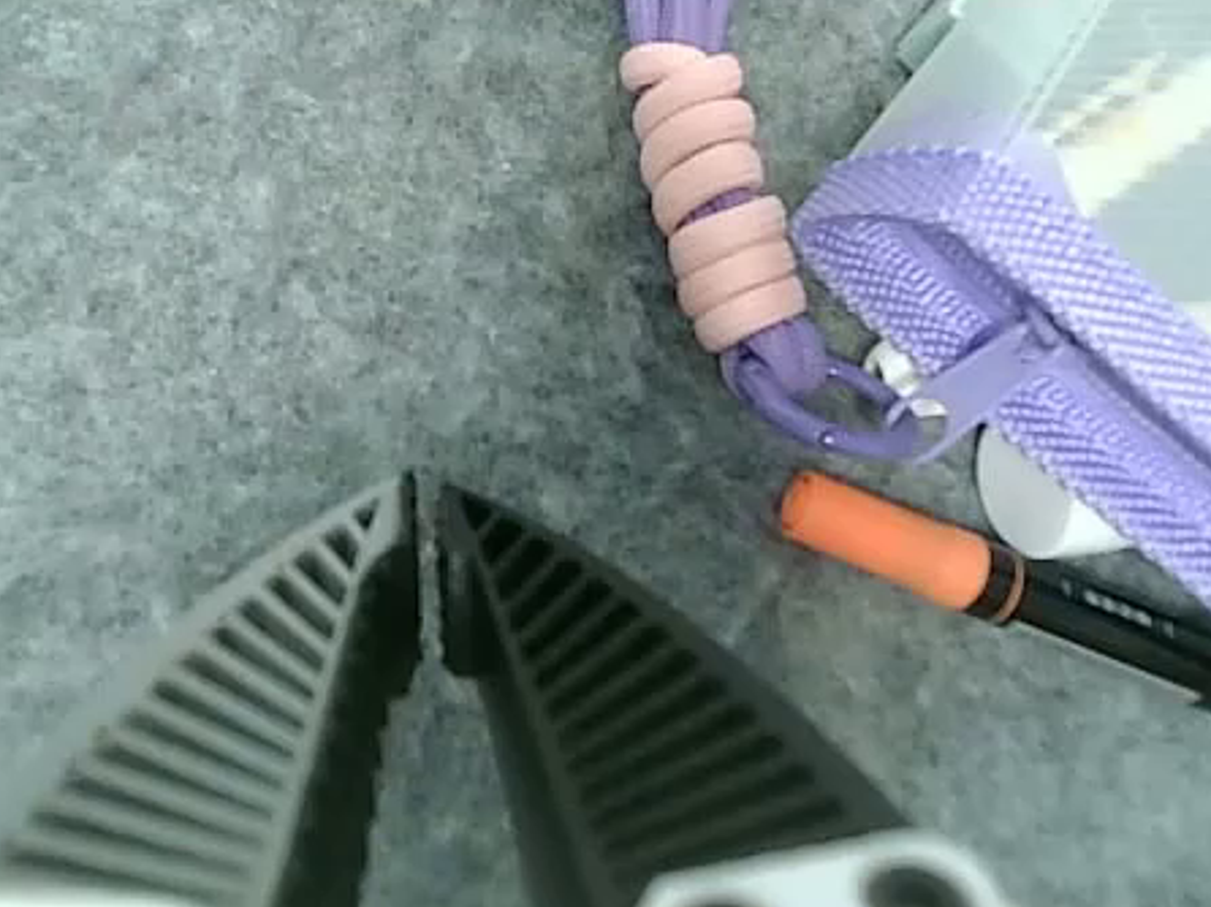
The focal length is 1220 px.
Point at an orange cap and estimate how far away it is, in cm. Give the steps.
Position in the image: (897, 544)
Endpoints: (785, 493), (984, 581)
Span in pixels = sqrt((984 - 785)^2 + (581 - 493)^2) = 218 px
Physical span: about 2.7 cm
Depth = focal length * physical span / span in pixels = 1220 * 2.7 / 218 = 15.1 cm
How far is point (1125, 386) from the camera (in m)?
0.13
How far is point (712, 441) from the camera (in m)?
0.16
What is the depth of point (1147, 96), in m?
0.19
